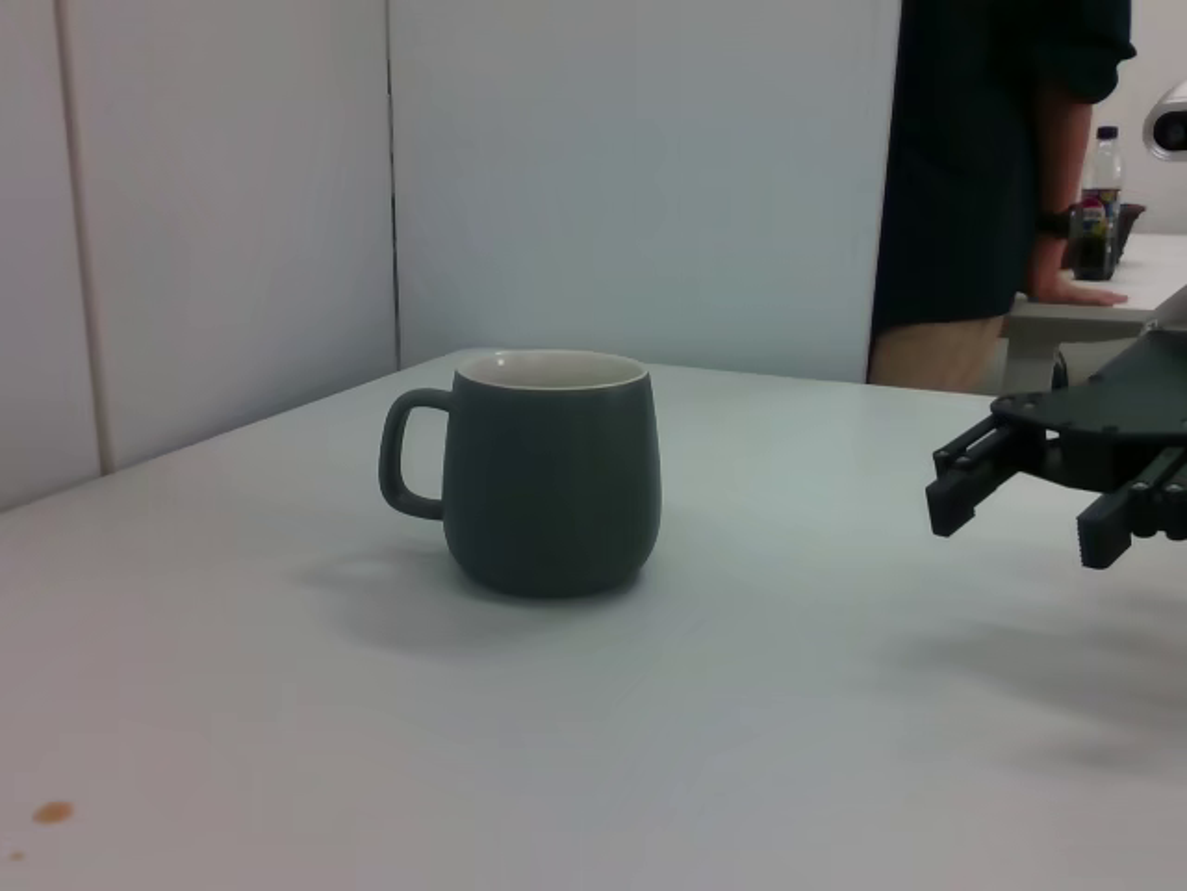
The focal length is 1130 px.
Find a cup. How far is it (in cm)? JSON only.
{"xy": [549, 487], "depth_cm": 44.3}
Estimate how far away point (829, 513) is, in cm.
56.4
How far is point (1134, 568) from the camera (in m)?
0.500
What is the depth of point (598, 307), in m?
0.872
